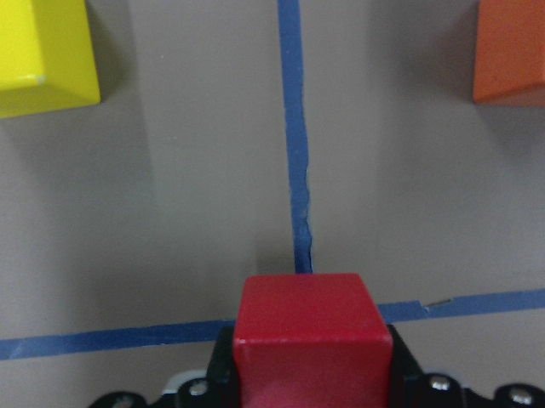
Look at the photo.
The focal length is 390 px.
Q1. Teleop check: in the wrist view, should I jog up or down to line up with the red block @ <312, 343>, and how far? (Unit: cm) Leave out the unit. Count up as positive.
A1. +2

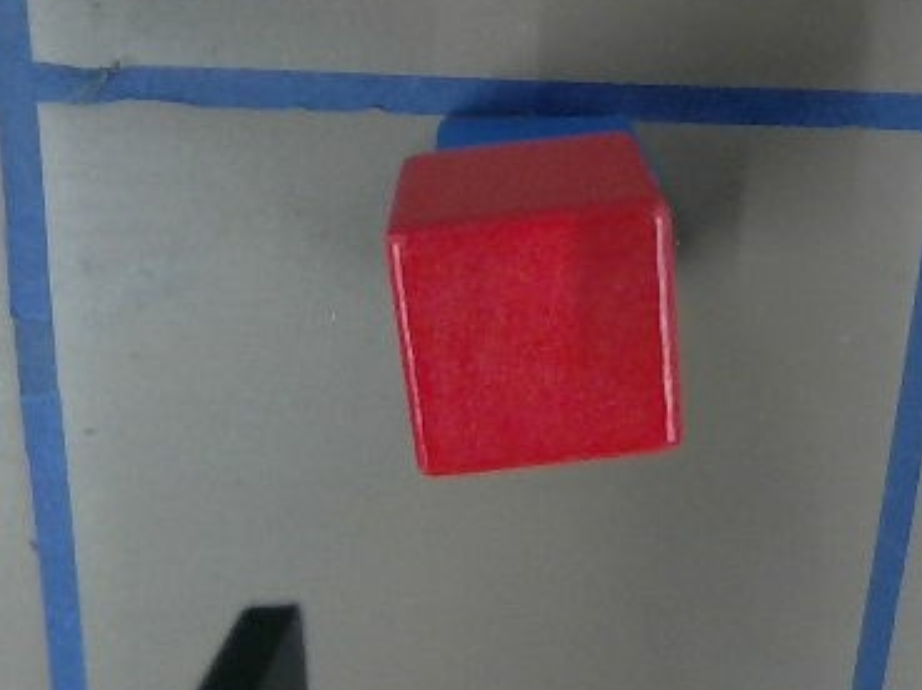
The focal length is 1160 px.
Q2. Teleop check: in the wrist view, should I jog up or down to line up with the red block, and how far? (Unit: cm) Leave out the unit. Count up as positive.
A2. +4

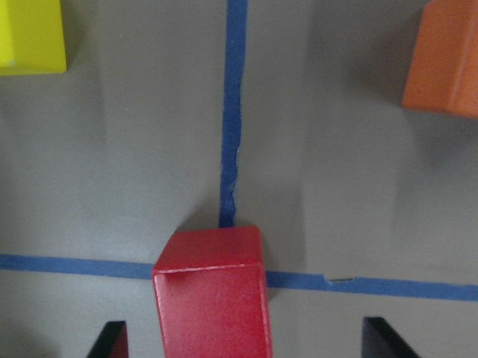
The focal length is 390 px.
Q3. Teleop check: in the wrist view, should I jog up or down to line up with the red block @ <209, 273>, and how far? (Unit: cm) Leave out the unit. Count up as positive.
A3. +2

